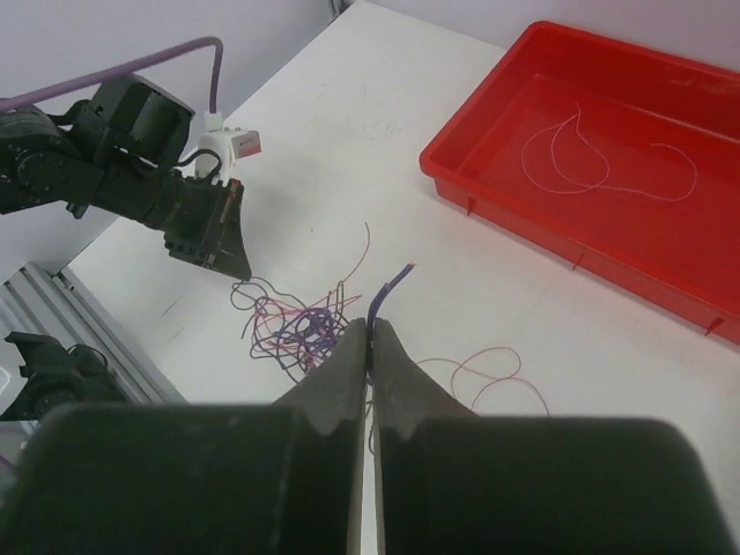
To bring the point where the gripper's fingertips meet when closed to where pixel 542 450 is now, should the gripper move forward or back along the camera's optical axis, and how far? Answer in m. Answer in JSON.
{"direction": "back", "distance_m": 0.118}

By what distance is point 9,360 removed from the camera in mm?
426

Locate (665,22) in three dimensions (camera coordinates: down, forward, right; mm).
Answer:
(-312, 535, 352)

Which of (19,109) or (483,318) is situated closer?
(19,109)

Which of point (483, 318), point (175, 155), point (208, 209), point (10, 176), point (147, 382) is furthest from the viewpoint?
point (147, 382)

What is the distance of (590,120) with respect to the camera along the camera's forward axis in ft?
2.024

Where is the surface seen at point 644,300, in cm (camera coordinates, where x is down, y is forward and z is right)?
(1.9, 49.9, 30.5)

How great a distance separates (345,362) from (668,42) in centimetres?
65.8

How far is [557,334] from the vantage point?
0.502 meters

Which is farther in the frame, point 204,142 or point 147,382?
point 147,382

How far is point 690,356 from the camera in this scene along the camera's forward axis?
464 mm

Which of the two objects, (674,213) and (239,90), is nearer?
(674,213)

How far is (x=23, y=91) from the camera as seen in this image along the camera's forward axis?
59.3 cm

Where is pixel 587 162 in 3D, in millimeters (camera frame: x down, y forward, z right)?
(-158, 587, 284)

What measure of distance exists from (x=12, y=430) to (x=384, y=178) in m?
0.602

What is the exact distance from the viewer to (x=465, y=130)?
589mm

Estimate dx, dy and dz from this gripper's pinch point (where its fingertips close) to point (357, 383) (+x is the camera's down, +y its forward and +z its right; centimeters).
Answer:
(0.3, -5.6, -0.1)

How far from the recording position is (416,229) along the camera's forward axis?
1.965ft

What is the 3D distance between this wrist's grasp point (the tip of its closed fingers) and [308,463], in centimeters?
11.0

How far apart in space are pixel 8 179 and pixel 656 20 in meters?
0.686

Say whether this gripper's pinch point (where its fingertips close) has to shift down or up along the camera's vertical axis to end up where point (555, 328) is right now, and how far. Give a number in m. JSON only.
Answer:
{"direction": "down", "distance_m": 0.034}

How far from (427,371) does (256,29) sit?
26.63 inches

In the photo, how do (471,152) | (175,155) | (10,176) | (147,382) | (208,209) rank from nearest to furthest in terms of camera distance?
(10,176) < (175,155) < (208,209) < (147,382) < (471,152)

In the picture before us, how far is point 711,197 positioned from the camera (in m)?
0.533

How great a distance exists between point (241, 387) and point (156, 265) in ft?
0.811

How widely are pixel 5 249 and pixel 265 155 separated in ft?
1.374

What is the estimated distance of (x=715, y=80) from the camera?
52.5 cm
